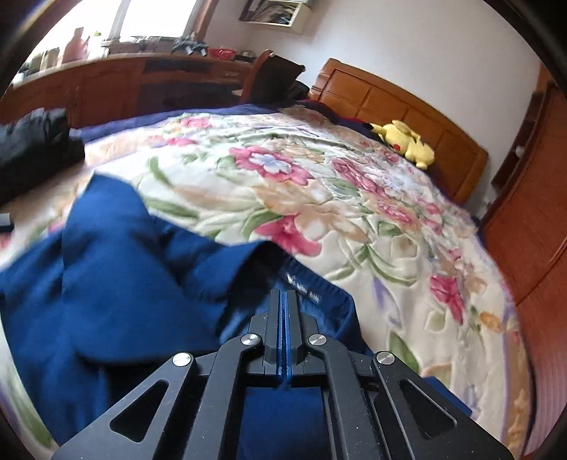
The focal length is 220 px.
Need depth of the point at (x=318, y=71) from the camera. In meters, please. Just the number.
1.428
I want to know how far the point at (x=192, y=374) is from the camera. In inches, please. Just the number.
2.4
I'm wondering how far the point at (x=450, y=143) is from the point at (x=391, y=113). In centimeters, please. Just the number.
51.6
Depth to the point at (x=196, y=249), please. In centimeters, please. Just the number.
26.2
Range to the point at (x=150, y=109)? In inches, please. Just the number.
37.8
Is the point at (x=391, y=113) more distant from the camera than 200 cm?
No
